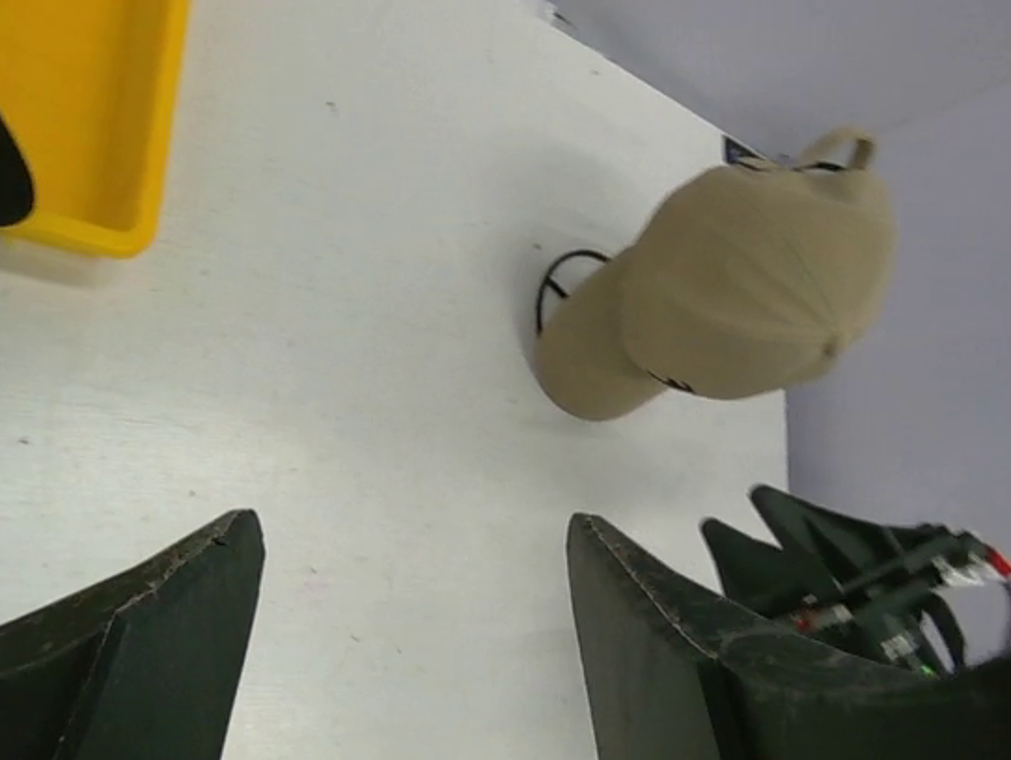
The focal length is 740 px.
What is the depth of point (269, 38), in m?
0.502
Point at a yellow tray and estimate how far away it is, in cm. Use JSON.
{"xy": [77, 68], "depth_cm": 42.7}
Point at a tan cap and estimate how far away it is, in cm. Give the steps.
Location: (758, 271)
Opposite edges: (538, 343), (894, 232)
Span in the image = sqrt((894 - 538)**2 + (343 - 232)**2) = 373 px
Physical span ~ 25.6 cm
Depth = focal length * physical span / span in the image = 740 * 25.6 / 373 = 50.8 cm
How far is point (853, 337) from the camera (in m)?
0.478
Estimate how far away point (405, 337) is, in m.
0.545
